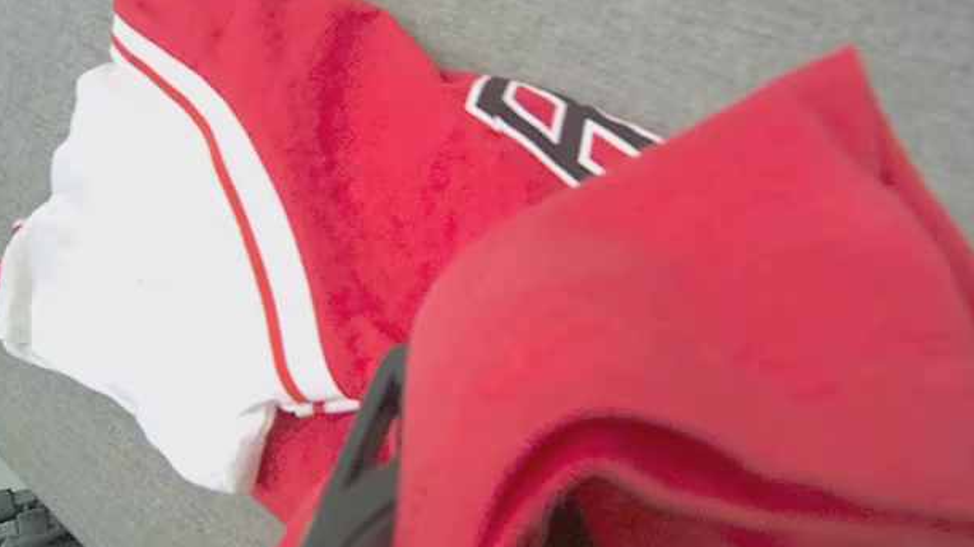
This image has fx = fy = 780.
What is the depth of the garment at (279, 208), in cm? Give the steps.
Physical size ≈ 15.0 cm
Opposite edges: (145, 430), (393, 21)
Size in pixels = √((393 − 145)² + (430 − 21)²) = 478 px
Depth = focal length × physical size / size in pixels = 780 × 15.0 / 478 = 24.5 cm
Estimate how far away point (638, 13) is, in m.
0.210
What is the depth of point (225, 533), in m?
0.241
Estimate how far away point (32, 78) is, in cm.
32.5
